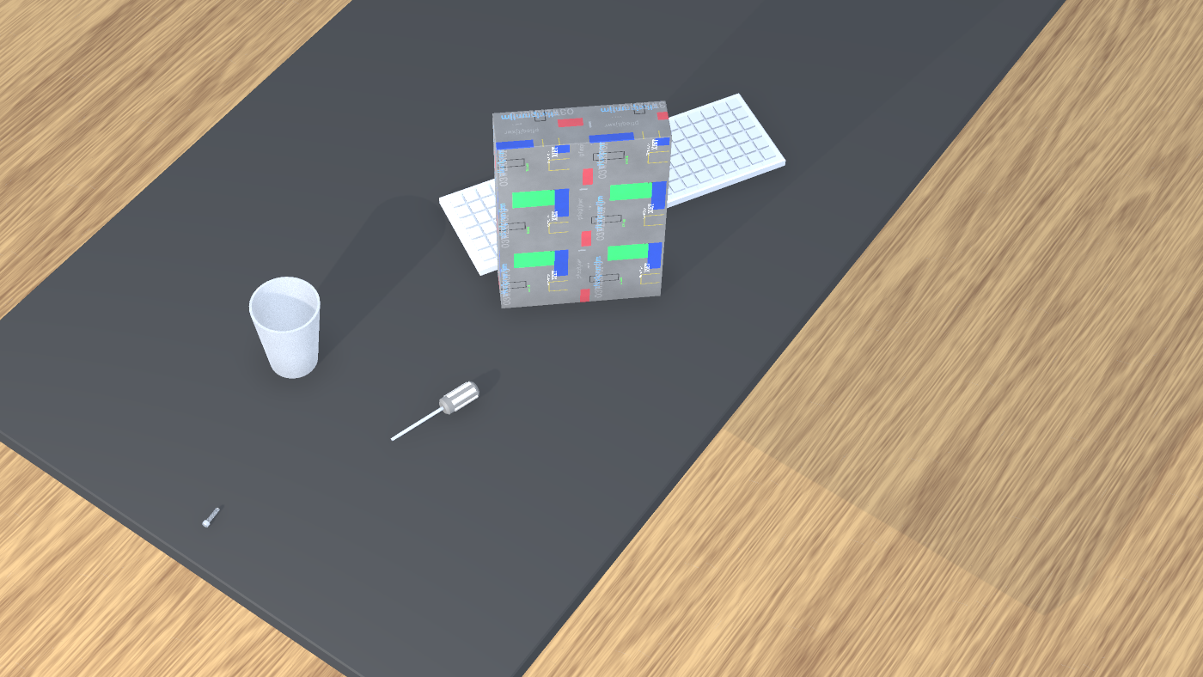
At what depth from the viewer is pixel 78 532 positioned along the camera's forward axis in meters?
3.147

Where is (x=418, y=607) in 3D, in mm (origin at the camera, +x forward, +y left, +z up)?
(2288, 205, -301)

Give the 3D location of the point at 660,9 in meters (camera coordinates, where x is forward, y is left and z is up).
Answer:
(2.842, -0.082, 0.455)

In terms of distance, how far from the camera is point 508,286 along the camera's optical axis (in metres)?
2.499

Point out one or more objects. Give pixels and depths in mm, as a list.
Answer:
- cup [288,324]: 2474 mm
- screwdriver [450,403]: 2425 mm

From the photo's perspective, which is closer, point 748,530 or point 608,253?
point 608,253

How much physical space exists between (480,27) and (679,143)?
34.6 centimetres

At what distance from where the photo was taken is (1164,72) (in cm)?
376.2

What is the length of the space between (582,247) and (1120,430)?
1.231m

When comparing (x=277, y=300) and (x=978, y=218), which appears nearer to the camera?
(x=277, y=300)

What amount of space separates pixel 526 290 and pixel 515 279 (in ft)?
0.091

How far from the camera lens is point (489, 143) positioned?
2.692m

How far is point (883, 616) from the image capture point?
121.71 inches

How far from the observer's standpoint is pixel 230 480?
2.380 metres

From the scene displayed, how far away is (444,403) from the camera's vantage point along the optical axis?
242.4cm

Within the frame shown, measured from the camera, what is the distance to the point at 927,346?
11.113 ft

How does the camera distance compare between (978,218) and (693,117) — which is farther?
(978,218)

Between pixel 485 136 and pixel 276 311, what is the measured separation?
1.360ft
